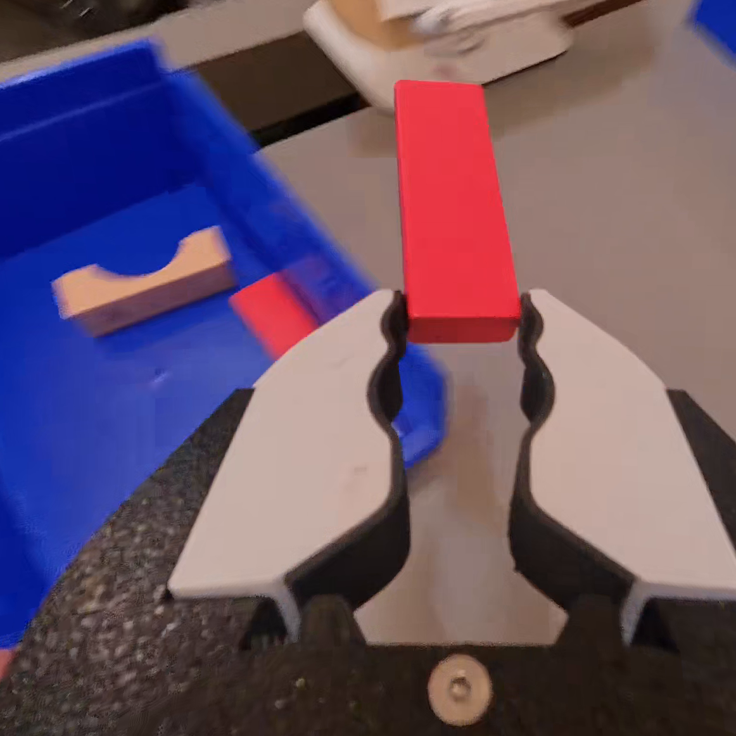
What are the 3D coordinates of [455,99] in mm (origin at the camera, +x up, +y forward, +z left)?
(87, 158, -30)

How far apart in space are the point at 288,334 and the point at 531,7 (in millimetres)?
299

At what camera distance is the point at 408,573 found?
0.980 ft

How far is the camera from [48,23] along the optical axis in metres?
1.543

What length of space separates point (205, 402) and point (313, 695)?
30.4cm

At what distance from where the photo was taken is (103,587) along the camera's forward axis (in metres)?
0.070

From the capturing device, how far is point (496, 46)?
47.3cm

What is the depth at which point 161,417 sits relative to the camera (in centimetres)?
34.0

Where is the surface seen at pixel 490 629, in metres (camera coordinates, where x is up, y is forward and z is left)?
(-0.145, 0.284, -0.072)

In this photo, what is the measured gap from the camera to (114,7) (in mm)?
1572

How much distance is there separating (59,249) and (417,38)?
28.5 centimetres

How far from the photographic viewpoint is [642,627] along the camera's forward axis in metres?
0.060

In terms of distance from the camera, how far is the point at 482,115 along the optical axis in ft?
0.508

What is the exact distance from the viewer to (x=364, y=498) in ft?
0.245

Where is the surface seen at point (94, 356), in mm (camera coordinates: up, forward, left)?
(9, 357, 162)
